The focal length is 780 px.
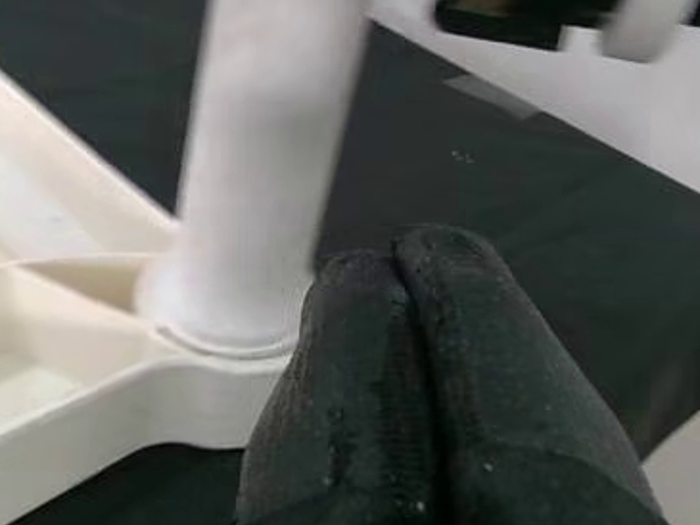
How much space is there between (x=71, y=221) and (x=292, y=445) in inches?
8.86

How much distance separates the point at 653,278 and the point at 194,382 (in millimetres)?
243

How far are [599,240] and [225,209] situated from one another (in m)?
0.241

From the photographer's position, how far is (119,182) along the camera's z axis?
0.841ft

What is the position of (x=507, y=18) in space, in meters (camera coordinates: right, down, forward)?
(0.029, -0.046, 0.141)

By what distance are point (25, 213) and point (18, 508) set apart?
104 mm

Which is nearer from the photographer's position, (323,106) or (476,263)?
(476,263)

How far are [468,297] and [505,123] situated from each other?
40.4 cm

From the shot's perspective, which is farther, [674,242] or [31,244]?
[674,242]

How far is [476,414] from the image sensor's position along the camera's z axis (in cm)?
6.3

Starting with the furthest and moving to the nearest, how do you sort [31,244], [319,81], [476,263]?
1. [31,244]
2. [319,81]
3. [476,263]

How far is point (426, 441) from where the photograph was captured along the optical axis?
0.212 ft

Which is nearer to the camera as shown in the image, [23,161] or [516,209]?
[23,161]

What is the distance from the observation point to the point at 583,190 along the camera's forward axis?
16.62 inches

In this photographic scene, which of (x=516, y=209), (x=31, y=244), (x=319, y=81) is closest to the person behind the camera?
(x=319, y=81)

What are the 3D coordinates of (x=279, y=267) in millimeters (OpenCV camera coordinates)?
(-20, 1, 219)

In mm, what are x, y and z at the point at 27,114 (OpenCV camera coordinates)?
(-118, -54, 278)

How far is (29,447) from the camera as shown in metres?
0.196

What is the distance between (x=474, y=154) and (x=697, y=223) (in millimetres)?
127

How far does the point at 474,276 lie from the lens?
7.8 cm

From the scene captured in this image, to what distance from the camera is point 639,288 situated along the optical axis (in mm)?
366

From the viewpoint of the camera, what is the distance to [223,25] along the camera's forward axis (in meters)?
0.181

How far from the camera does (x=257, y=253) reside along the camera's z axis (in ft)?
0.700
